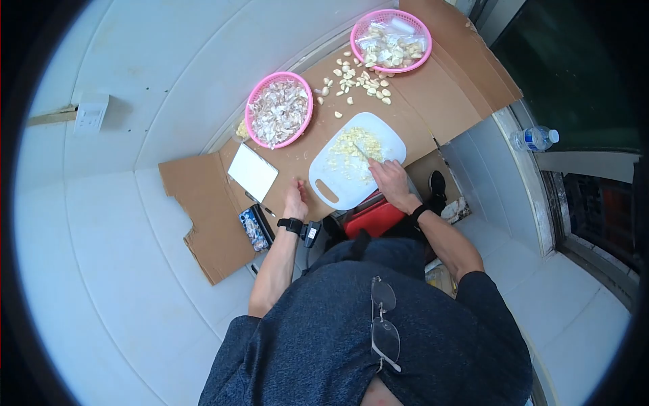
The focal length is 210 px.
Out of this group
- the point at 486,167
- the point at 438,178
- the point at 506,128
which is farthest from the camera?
the point at 438,178

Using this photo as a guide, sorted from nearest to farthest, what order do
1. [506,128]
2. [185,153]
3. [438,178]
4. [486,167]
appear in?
[506,128] → [185,153] → [486,167] → [438,178]

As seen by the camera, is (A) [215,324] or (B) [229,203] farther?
(B) [229,203]

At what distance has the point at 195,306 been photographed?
0.47m

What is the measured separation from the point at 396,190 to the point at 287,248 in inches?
12.63

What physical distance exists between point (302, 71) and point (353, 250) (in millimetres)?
638

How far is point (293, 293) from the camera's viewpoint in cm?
35.3

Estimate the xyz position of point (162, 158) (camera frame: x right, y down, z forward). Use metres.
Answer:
(-0.588, -0.176, 0.530)

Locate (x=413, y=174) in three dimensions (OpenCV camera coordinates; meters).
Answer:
(0.574, -0.246, 1.362)

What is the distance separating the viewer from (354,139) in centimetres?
61.1

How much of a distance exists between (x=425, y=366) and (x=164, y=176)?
32.66 inches

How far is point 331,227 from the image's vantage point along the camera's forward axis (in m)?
1.46

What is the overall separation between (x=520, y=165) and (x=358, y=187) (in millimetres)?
569

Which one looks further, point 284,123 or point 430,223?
point 284,123

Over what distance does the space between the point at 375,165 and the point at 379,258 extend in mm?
244

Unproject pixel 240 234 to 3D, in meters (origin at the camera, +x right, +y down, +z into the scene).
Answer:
(-0.340, 0.094, 0.730)

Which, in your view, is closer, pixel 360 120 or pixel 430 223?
pixel 430 223

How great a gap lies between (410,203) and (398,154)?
16.4cm

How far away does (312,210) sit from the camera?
27.24 inches

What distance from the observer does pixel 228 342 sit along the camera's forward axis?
256mm

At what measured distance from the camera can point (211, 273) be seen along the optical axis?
1.881 feet

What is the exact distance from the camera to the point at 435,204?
125.7 cm

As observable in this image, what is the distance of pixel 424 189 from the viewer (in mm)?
1339
